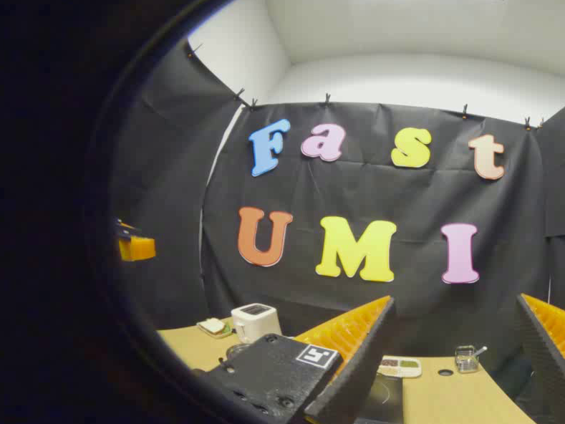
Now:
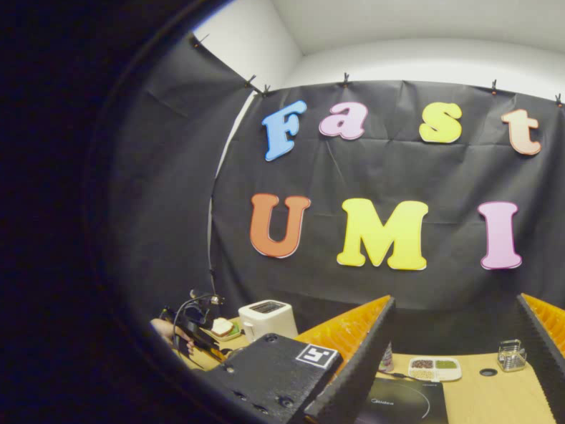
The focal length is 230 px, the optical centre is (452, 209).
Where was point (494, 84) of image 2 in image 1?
[465, 109]
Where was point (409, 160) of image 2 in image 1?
[381, 183]
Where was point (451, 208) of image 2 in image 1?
[417, 228]
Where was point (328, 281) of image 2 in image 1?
[308, 288]
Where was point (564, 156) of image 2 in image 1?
[527, 179]
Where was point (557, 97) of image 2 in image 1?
[526, 121]
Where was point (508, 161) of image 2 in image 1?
[471, 185]
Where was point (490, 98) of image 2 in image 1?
[460, 123]
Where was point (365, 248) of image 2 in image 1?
[340, 261]
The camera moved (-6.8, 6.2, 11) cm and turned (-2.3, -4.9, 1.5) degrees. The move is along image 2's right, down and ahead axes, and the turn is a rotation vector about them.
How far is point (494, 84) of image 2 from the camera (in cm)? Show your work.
Match in image 1: (465, 109)
Lens distortion: too large to triangulate
Depth by eye ≈ 111.7 cm
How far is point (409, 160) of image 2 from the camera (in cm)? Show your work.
Match in image 1: (381, 183)
Lens distortion: too large to triangulate
Depth by eye ≈ 95.5 cm
